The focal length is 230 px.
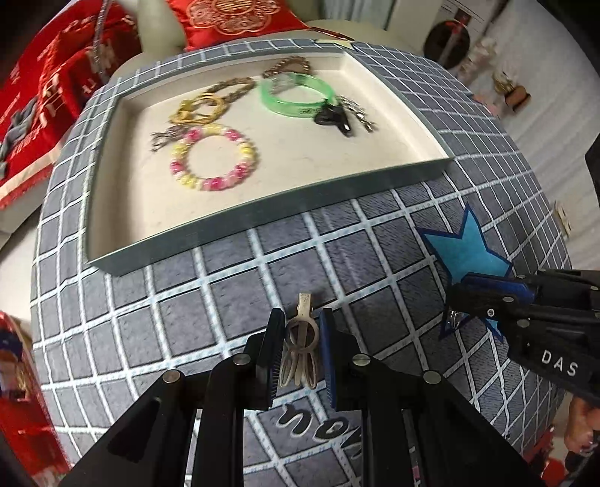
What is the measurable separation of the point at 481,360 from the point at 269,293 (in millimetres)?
186

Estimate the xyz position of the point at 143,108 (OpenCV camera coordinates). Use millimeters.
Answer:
(-189, -175, 183)

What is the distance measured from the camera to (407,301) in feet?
0.49

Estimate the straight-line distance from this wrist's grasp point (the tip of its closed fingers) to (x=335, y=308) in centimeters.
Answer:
2.4

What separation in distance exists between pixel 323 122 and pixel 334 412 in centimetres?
23.1

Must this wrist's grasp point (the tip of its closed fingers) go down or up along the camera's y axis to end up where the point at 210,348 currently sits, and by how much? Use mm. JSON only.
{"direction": "down", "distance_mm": 21}

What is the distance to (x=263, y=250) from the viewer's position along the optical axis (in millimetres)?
149

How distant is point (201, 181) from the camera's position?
15.0 centimetres

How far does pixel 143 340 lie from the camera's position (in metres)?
0.12

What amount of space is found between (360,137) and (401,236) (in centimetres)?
10.2

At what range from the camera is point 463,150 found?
0.723 ft

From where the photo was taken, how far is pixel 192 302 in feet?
0.43

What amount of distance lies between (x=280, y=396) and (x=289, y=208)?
0.12m

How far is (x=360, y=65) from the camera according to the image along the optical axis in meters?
0.21

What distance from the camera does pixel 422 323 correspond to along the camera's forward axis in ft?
0.48

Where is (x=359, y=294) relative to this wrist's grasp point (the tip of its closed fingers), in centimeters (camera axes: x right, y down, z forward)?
(3.7, -1.0, 1.6)

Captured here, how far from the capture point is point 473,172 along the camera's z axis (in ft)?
0.68

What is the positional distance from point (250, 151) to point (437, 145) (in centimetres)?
16.8

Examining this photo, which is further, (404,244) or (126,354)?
(404,244)

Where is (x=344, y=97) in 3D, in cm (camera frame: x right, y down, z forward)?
(4.6, -17.6, 20.9)

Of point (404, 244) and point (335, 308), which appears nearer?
point (335, 308)

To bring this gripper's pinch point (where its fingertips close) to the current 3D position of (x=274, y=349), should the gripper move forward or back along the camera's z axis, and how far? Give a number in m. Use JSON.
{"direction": "back", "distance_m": 0.043}

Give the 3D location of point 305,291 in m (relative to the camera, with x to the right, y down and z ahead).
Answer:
(0.002, 0.022, 0.144)

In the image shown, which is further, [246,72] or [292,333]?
[246,72]

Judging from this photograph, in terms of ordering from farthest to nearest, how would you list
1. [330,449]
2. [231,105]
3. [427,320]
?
1. [231,105]
2. [427,320]
3. [330,449]

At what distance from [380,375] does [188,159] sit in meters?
0.20

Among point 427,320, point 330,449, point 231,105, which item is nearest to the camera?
point 330,449
